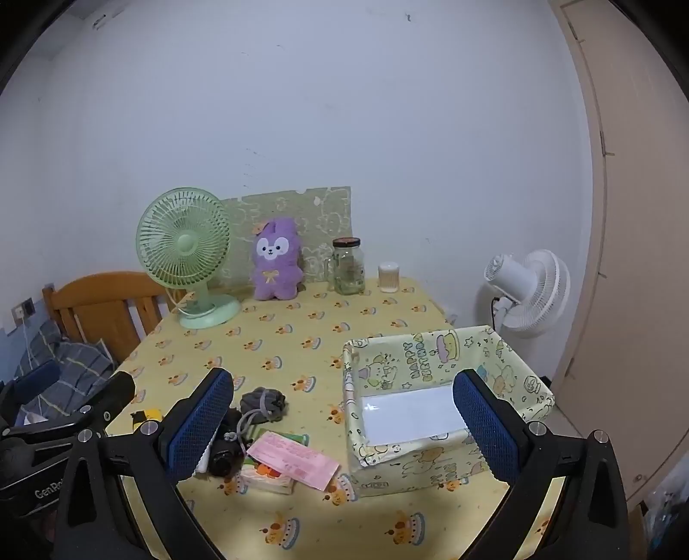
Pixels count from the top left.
Operator: How far would I have to move to get from the spot at (x=519, y=330) to the spot at (x=426, y=405) in a straight line? Give it in cm. Roughly is fine.
Robot: 53
Operator: Between the spot at (x=352, y=405) and the spot at (x=328, y=299), what's the distance? Give it in cm. Roughly is fine.
Robot: 47
Operator: Tell me the distance from the viewpoint to the spot at (x=402, y=160). Give it in cm. Roughly is fine.
Robot: 68
Operator: Tell me how far into the scene the spot at (x=352, y=405) sits, measured from the camera. Give it in cm. Roughly is fine.
Robot: 21
